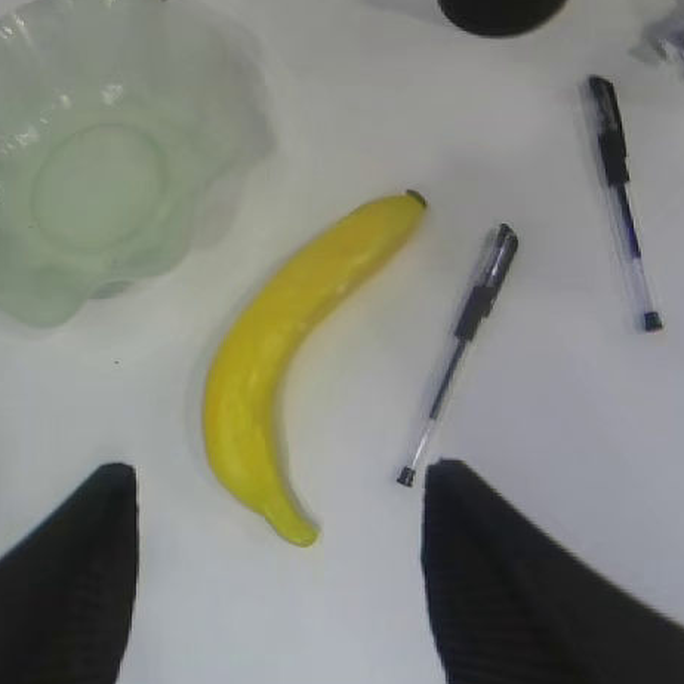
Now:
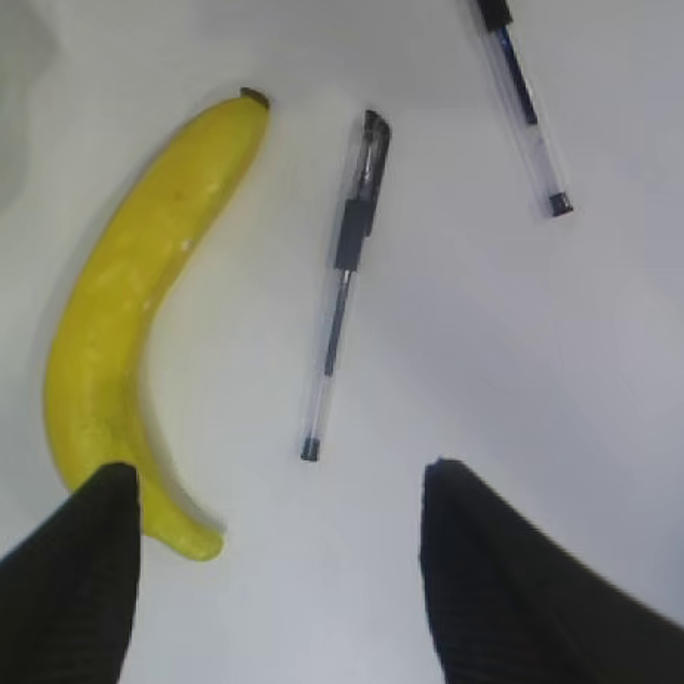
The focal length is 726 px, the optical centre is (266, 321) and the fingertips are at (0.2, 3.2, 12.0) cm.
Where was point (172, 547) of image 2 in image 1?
[275, 528]
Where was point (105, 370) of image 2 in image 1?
[261, 368]
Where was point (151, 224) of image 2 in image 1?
[321, 267]
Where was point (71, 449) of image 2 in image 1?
[217, 424]
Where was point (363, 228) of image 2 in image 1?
[483, 310]
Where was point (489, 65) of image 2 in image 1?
[606, 209]
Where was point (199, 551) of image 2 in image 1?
[296, 537]
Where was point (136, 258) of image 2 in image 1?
[304, 290]
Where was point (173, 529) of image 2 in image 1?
[279, 513]
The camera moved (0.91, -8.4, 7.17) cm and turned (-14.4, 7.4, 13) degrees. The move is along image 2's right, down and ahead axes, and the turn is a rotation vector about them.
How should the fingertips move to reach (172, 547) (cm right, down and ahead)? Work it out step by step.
Match in image 1: (275, 528)
Lens distortion: small
With the camera's turn undone = (275, 528) rotated by (14.4, -7.4, -13) degrees = (207, 345)
Disparity in y = 345 - 547 = -202 px
Pixels from centre = 345 - 321 = 24 px
Depth = (focal length · move down - pixels from centre · move ahead) / disparity = (726 · (-8.4) - 24 · 7.17) / (-202) = (-6098.4 - 172.08) / (-202) = -6270.48 / (-202) = 31.0 cm
Right of the camera = (x - centre x) · depth / focal length = (172 - 266) · 31.0 / 726 = -4.0 cm
Down from the camera = (y - centre y) · depth / focal length = (547 - 321) · 31.0 / 726 = 9.7 cm
From the fingertips = (right, down, depth) - fingertips = (-4.0, 9.7, 31.0) - (0.2, 3.2, 12.0) = (-4.2, 6.5, 19.0) cm
Is that point where the fingertips would close? no
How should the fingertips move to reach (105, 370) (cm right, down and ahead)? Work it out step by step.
Match in image 1: (261, 368)
Lens distortion: small
With the camera's turn undone = (261, 368) rotated by (14.4, -7.4, -13) degrees = (156, 196)
Disparity in y = 196 - 370 = -174 px
Pixels from centre = 196 - 321 = -125 px
Depth = (focal length · move down - pixels from centre · move ahead) / disparity = (726 · (-8.4) - (-125) · 7.17) / (-174) = (-6098.4 - (-896.25)) / (-174) = -5202.15 / (-174) = 29.9 cm
Right of the camera = (x - centre x) · depth / focal length = (105 - 266) · 29.9 / 726 = -6.6 cm
Down from the camera = (y - centre y) · depth / focal length = (370 - 321) · 29.9 / 726 = 2.0 cm
From the fingertips = (right, down, depth) - fingertips = (-6.6, 2.0, 29.9) - (0.2, 3.2, 12.0) = (-6.8, -1.2, 17.9) cm
Is that point where the fingertips would close? no
